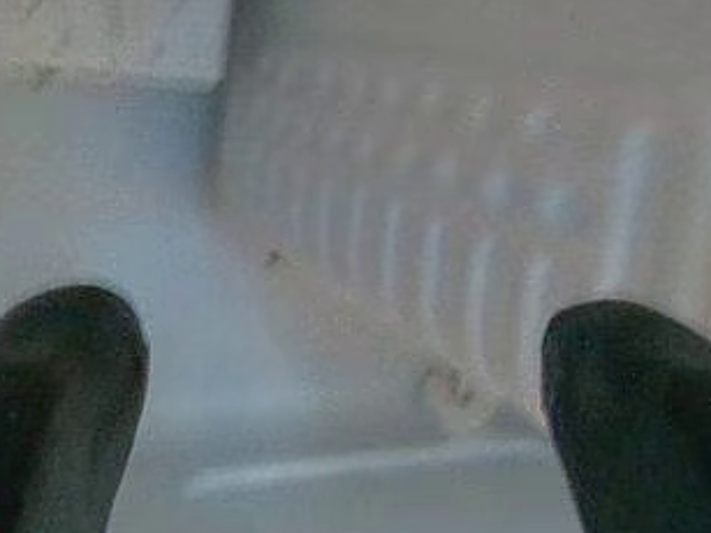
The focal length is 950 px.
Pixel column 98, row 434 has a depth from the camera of 8.0 centimetres.
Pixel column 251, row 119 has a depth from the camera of 31.0 centimetres.
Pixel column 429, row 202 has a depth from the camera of 22.7 centimetres.
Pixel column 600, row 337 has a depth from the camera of 9.2 centimetres.
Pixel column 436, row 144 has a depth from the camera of 22.5 centimetres.
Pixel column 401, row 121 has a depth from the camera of 23.9 centimetres.
